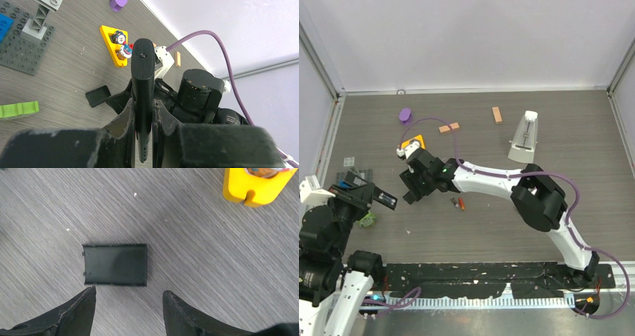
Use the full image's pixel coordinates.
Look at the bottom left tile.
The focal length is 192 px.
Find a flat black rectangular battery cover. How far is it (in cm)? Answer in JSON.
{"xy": [116, 264], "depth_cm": 18.0}
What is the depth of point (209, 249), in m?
0.17
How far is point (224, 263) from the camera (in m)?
0.17
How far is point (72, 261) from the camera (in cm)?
19.1
